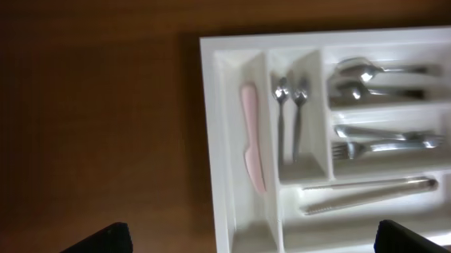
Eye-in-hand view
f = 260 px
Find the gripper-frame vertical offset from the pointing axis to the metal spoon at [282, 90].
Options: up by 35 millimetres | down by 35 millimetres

down by 35 millimetres

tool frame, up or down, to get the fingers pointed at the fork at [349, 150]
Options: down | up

down

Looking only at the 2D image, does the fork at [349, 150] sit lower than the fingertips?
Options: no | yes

no

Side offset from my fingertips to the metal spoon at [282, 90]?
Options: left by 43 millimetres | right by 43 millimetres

right by 43 millimetres

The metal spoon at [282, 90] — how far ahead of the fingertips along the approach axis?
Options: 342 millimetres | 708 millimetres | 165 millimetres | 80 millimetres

342 millimetres

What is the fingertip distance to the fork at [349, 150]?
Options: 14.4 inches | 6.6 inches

14.4 inches

